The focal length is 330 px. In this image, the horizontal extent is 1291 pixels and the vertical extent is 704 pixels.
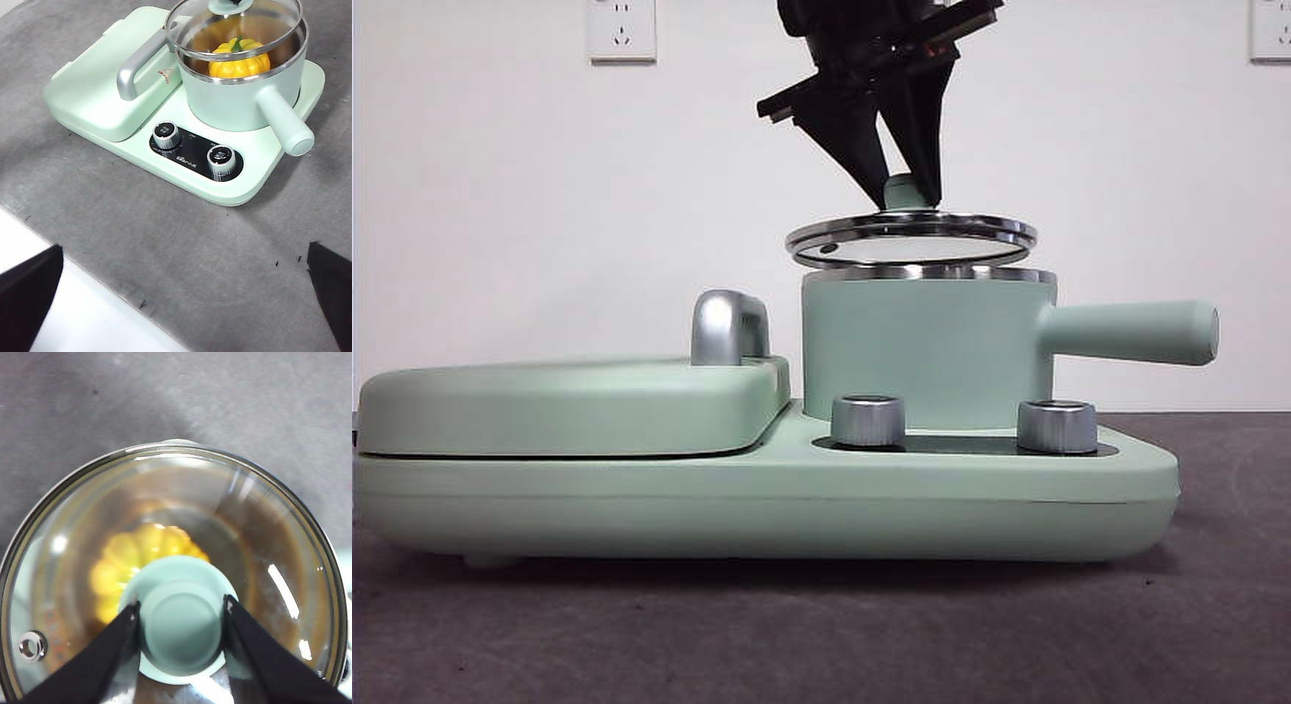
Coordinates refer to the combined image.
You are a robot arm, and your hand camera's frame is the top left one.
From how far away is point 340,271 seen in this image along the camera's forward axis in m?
0.10

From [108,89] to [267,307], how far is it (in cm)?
34.7

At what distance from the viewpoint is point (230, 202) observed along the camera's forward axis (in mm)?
386

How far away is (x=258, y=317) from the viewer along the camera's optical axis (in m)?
0.35

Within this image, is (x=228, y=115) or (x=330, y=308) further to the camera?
(x=228, y=115)

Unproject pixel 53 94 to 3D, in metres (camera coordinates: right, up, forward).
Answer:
(-0.180, 0.119, 0.492)

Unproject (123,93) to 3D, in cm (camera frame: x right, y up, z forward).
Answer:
(-7.0, 11.0, 44.2)

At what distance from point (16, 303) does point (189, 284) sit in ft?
1.01

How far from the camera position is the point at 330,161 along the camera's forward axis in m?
0.44

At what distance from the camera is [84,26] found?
0.76 metres

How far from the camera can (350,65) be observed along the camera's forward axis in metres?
0.53

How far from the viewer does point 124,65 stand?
43.5 centimetres

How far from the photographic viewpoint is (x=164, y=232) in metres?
0.43

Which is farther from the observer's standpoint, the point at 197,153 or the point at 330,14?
the point at 330,14

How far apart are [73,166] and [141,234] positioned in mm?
175

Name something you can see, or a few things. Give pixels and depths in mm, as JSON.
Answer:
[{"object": "steamer", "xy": [237, 103], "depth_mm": 382}, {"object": "pumpkin", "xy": [239, 62], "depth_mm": 413}, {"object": "lid", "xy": [237, 22], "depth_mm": 413}]

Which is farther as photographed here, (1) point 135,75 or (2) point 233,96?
(1) point 135,75

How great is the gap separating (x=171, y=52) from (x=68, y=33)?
39.6 centimetres
